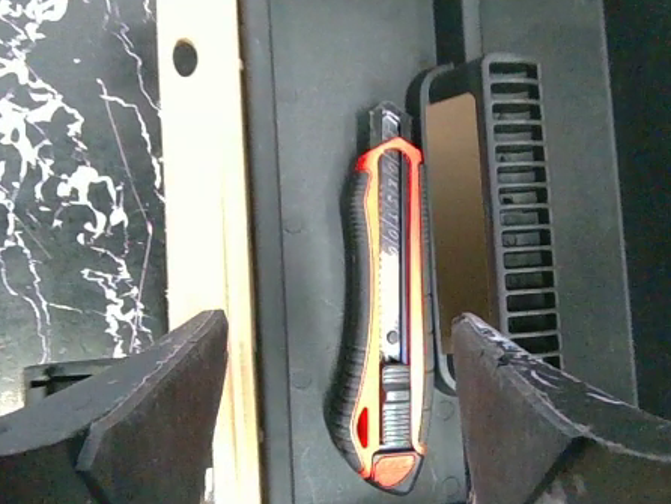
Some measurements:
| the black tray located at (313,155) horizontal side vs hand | Left. |
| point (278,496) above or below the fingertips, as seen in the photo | Below. |
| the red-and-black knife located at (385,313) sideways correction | 18 millimeters right. |
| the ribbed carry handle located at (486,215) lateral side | Right. |
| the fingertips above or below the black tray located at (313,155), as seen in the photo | Below. |
